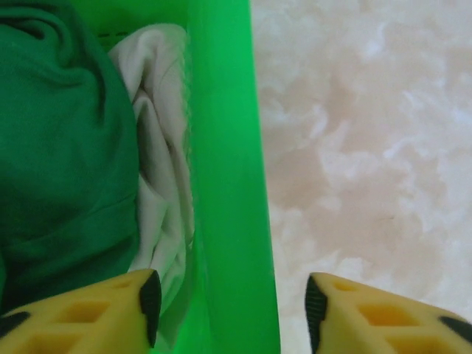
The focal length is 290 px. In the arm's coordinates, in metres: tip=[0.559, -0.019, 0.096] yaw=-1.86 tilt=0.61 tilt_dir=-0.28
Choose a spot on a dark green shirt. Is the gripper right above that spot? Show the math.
Dark green shirt: pixel (59, 147)
Spot straight below the gripper: (234, 259)
Gap right in the image ≈ -0.064 m
Gap up in the image ≈ 0.047 m
Image right, in the arm's axes = (cos(yaw), sin(yaw)) = (cos(-1.86), sin(-1.86)) = (-0.285, -0.958)
Image up, in the arm's axes = (-sin(yaw), cos(yaw)) = (0.958, -0.285)
Move = gap right * image right + gap up * image up = -0.064 * (-0.285, -0.958) + 0.047 * (0.958, -0.285) = (0.063, 0.048) m
Target = tip + move = (0.559, -0.019) + (0.063, 0.048) = (0.622, 0.029) m
Distance to move = sqrt(0.063^2 + 0.048^2) = 0.079 m
Lined up (within 0.02 m)? 0.079 >= 0.02, so no
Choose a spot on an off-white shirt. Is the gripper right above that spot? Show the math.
Off-white shirt: pixel (158, 110)
Spot straight below the gripper: (234, 259)
Gap right in the image ≈ -0.034 m
Gap up in the image ≈ 0.069 m
Image right, in the arm's axes = (cos(yaw), sin(yaw)) = (cos(-1.86), sin(-1.86)) = (-0.285, -0.958)
Image up, in the arm's axes = (-sin(yaw), cos(yaw)) = (0.958, -0.285)
Move = gap right * image right + gap up * image up = -0.034 * (-0.285, -0.958) + 0.069 * (0.958, -0.285) = (0.076, 0.013) m
Target = tip + move = (0.559, -0.019) + (0.076, 0.013) = (0.635, -0.006) m
Distance to move = sqrt(0.076^2 + 0.013^2) = 0.077 m
Lined up (within 0.02 m)? 0.077 >= 0.02, so no
